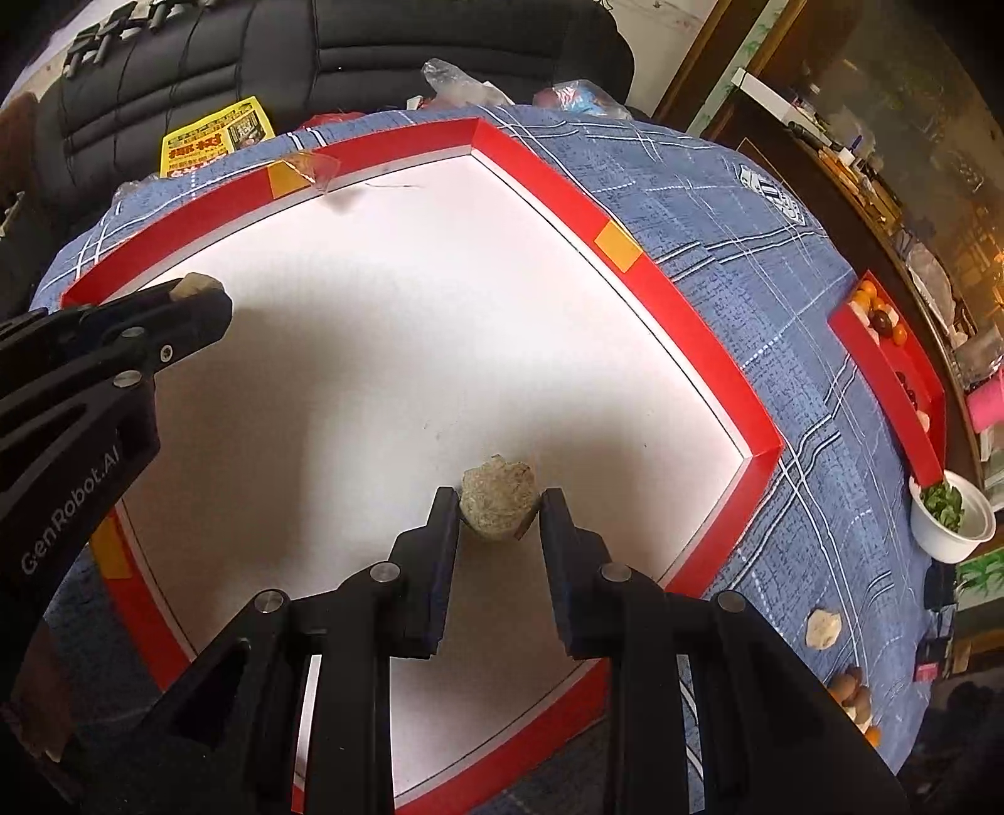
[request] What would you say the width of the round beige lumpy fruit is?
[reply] About 2.3 cm, judging by the image.
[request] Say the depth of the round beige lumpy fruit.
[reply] Around 10.8 cm.
